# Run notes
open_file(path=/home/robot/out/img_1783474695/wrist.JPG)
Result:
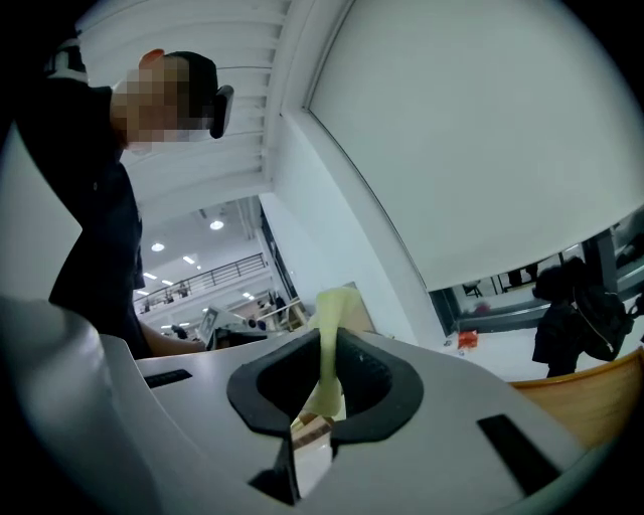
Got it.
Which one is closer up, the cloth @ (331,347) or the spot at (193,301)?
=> The cloth @ (331,347)
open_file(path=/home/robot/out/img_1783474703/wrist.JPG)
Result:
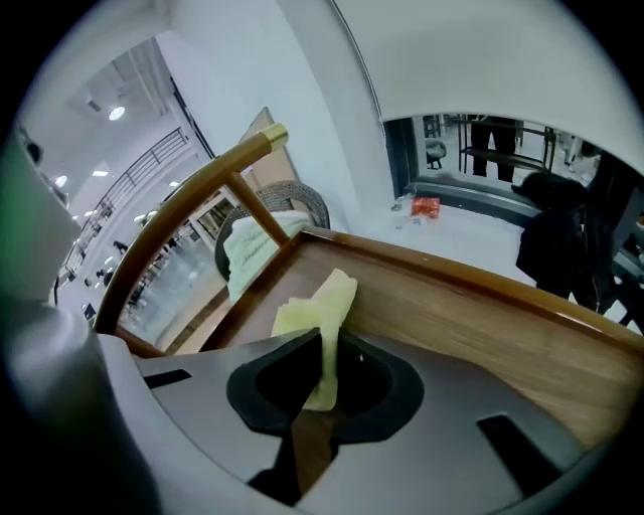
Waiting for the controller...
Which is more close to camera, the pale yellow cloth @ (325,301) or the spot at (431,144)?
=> The pale yellow cloth @ (325,301)
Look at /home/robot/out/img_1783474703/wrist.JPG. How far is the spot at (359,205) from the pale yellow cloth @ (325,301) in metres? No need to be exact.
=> Approx. 0.5 meters
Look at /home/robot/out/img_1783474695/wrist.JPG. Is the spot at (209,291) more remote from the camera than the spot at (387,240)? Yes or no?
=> Yes
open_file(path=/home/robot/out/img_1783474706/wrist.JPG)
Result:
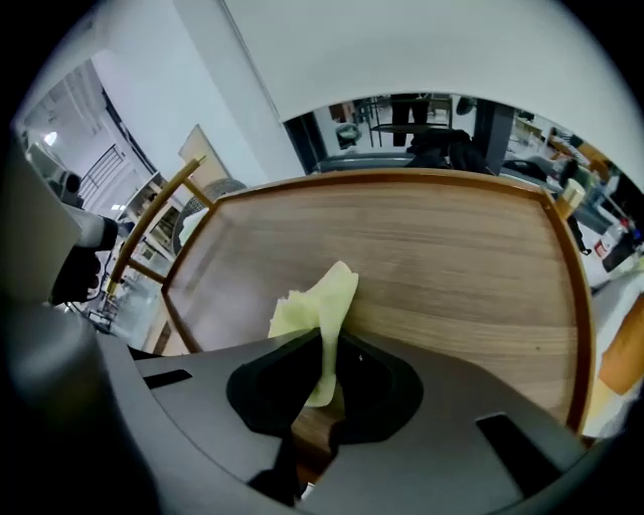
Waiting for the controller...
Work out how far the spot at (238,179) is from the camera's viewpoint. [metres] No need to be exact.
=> Approx. 0.8 meters
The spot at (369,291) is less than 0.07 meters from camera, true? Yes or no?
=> No
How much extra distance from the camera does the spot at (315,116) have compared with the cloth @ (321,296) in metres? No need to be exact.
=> Approx. 0.6 meters
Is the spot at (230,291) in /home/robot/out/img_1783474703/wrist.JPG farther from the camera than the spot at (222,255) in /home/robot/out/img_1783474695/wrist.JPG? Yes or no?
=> No
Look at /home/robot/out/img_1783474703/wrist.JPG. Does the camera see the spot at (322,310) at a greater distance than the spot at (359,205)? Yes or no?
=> No
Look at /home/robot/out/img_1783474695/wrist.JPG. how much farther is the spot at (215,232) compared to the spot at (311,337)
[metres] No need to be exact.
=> Approx. 5.0 meters
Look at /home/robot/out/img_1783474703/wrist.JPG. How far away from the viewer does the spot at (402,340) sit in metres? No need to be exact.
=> Approx. 0.1 meters
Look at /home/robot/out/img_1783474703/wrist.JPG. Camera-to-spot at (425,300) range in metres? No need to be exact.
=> Approx. 0.1 meters
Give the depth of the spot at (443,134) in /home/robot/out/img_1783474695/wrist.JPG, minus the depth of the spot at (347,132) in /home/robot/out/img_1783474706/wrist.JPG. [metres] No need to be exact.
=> -0.7 meters
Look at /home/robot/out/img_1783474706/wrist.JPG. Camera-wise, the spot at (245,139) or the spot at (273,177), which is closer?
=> The spot at (245,139)
